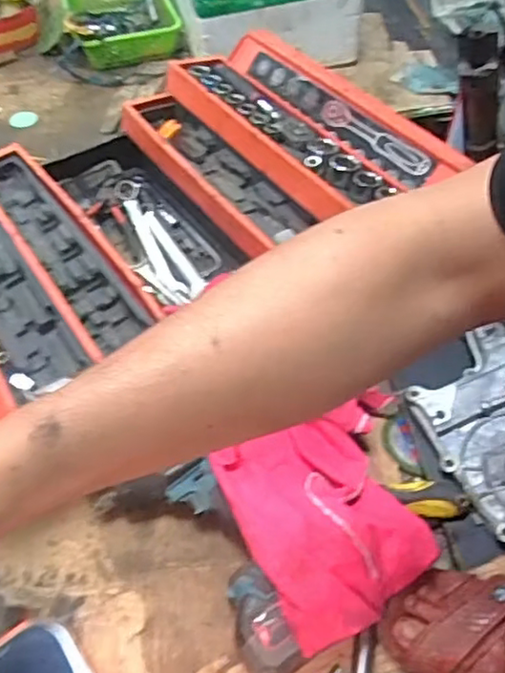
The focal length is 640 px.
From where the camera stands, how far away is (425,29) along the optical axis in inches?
54.06

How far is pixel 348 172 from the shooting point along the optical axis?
81.0 cm

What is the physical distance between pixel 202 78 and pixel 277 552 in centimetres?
69.4

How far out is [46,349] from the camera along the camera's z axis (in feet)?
2.14

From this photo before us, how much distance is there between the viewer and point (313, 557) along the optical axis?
58.5 centimetres

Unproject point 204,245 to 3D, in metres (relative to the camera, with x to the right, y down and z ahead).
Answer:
(-0.071, -0.135, 0.934)

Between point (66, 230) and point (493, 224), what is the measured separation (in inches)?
24.68

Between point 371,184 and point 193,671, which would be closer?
point 193,671

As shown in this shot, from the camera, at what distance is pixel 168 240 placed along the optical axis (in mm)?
950

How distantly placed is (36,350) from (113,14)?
99.6cm

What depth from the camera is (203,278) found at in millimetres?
901

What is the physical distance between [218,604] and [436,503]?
9.83 inches

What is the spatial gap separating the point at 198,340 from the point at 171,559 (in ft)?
1.57

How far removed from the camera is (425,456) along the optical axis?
750 mm

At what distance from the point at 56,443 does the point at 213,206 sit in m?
0.63

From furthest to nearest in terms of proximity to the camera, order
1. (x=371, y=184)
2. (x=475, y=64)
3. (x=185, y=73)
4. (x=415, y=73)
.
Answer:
(x=415, y=73) > (x=185, y=73) > (x=371, y=184) > (x=475, y=64)

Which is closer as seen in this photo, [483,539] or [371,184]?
[483,539]

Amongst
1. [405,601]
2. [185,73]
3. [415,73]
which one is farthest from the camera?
[415,73]

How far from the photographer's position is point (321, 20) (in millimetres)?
1156

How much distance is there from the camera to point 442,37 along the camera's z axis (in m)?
1.34

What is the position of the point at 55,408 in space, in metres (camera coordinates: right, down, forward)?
(-0.081, 0.029, 0.266)

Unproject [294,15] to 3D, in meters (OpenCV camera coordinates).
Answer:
(0.075, -0.585, 1.129)

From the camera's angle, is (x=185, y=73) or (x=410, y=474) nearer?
(x=410, y=474)
